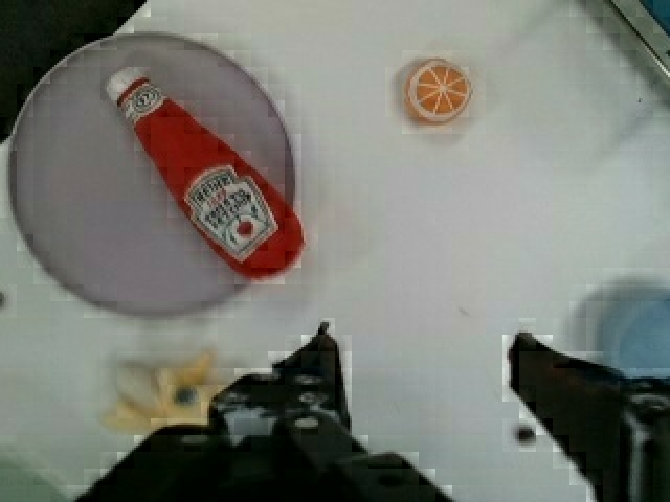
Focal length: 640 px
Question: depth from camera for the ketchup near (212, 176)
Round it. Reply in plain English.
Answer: As far as I can tell, the ketchup near (212, 176) is 49 cm from the camera.

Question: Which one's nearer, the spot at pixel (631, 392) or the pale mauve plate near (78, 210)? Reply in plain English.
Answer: In the depth comparison of the spot at pixel (631, 392) and the pale mauve plate near (78, 210), the closer one is the spot at pixel (631, 392).

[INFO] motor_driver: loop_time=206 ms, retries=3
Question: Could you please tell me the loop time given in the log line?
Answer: 206 ms

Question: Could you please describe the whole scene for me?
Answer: A white surface is seen from above, with a round greyish-mauve plate holding a red ketchup bottle that has a white cap. An orange item with a citrus-slice pattern lies apart from the plate, and a yellow object and part of a blue round item are also in view. Two dark gripper fingers reach in from the bottom of the picture.

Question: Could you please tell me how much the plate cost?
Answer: I'm afraid the photo can't tell me what the plate cost.

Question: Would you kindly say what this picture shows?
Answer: It shows a robot gripper's view of a white surface with a few play-food-like items and a plate on it.

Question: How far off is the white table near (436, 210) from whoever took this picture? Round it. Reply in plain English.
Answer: The distance from the camera to the white table near (436, 210) is 56 cm.

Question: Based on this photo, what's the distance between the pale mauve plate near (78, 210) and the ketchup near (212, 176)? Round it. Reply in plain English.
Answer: Taking depth into account, the pale mauve plate near (78, 210) and the ketchup near (212, 176) are 12 cm apart.

